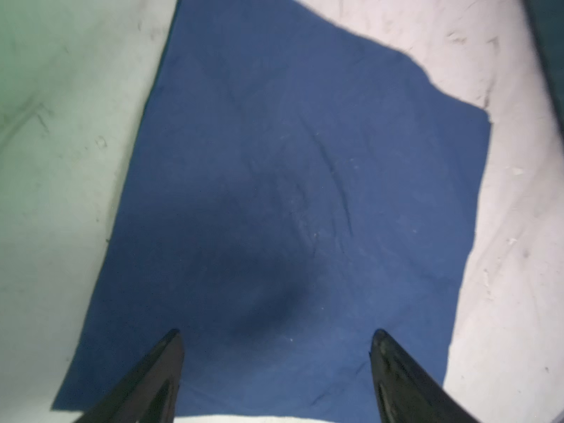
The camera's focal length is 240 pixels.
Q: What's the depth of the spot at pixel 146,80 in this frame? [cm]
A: It's roughly 11.0 cm from the lens.
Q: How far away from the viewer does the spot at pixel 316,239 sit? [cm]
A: Looks like 13.0 cm.
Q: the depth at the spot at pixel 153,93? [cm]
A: Estimated at 11.0 cm.
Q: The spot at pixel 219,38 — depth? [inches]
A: The spot at pixel 219,38 sits about 4.5 in away.
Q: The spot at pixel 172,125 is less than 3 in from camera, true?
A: No.
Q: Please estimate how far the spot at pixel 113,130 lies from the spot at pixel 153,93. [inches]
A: Roughly 0.9 in.
